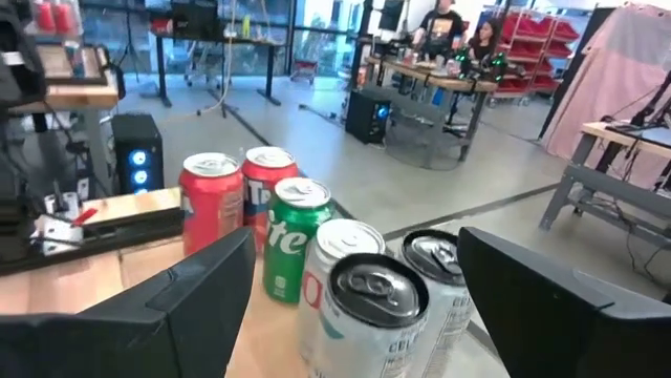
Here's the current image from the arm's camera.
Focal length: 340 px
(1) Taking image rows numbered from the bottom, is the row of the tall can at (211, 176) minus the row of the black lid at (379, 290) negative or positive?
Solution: Positive.
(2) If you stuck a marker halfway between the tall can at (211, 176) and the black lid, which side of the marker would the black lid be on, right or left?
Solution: Right.
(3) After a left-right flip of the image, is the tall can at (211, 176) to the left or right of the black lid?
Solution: Right.
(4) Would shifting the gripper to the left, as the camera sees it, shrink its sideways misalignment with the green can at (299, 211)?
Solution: Yes.
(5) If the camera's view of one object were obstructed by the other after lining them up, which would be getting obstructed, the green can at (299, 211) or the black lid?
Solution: The green can.
